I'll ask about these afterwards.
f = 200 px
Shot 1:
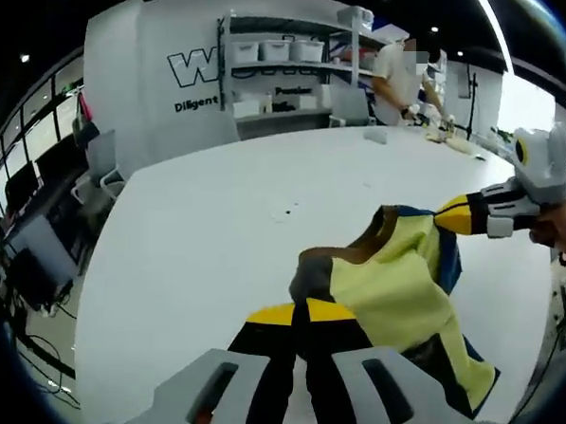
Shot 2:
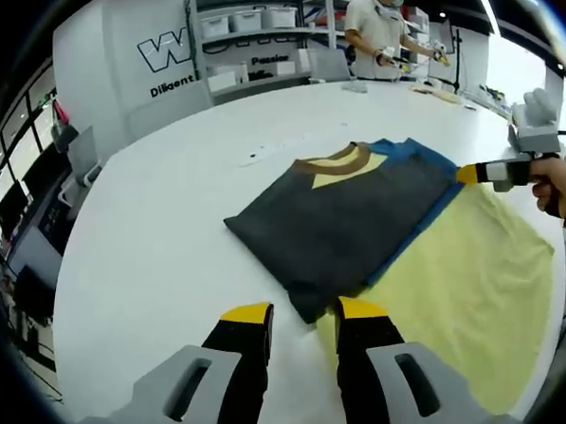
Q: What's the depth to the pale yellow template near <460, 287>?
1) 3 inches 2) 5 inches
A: 2) 5 inches
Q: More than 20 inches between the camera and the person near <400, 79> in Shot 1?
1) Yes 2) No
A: 1) Yes
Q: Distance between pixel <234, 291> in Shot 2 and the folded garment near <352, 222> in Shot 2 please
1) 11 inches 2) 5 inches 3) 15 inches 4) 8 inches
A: 2) 5 inches
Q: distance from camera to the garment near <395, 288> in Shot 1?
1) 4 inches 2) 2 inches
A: 1) 4 inches
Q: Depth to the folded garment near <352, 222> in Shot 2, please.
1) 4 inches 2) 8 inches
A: 2) 8 inches
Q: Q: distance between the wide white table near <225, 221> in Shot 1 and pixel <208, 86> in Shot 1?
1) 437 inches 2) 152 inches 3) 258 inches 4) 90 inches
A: 4) 90 inches
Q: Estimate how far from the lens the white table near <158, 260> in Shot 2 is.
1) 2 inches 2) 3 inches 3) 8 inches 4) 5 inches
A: 3) 8 inches
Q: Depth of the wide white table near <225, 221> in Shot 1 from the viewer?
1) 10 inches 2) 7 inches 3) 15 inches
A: 3) 15 inches
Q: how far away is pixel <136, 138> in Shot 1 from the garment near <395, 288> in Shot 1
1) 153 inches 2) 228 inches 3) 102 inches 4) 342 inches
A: 3) 102 inches
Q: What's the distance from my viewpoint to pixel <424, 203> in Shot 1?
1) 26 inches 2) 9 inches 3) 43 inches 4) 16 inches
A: 4) 16 inches
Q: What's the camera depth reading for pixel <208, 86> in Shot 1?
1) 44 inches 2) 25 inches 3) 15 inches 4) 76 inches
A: 4) 76 inches
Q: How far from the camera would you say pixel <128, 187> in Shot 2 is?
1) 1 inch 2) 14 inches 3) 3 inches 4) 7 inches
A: 2) 14 inches
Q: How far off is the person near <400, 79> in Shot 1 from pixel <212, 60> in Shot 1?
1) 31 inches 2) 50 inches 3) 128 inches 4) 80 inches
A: 4) 80 inches
